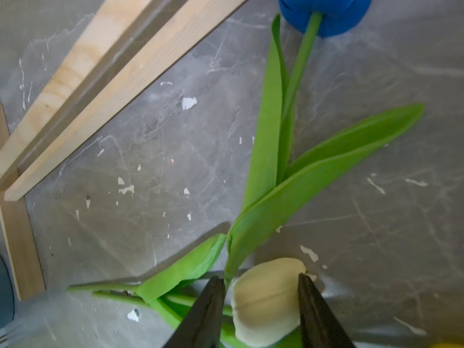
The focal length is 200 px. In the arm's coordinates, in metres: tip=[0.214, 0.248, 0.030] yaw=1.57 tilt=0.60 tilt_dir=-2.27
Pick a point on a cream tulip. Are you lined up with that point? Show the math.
Cream tulip: pixel (266, 301)
Where the gripper would land if lowered straight down: (259, 283)
Offset right in the picture ~ 0.004 m
Offset up in the picture ~ -0.006 m
Picture right, in the arm's axes = (cos(yaw), sin(yaw)) = (cos(1.57), sin(1.57)) = (0.001, 1.000)
Picture up, in the arm's axes = (-sin(yaw), cos(yaw)) = (-1.000, 0.001)
Move = offset right * picture right + offset up * picture up = 0.004 * (0.001, 1.000) + (-0.006) * (-1.000, 0.001) = (0.006, 0.004) m
New position = tip + move = (0.214, 0.248) + (0.006, 0.004) = (0.220, 0.252) m
Distance to move = sqrt(0.006**2 + 0.004**2) = 0.007 m
Lined up (within 0.02 m)? 0.007 < 0.02, so yes
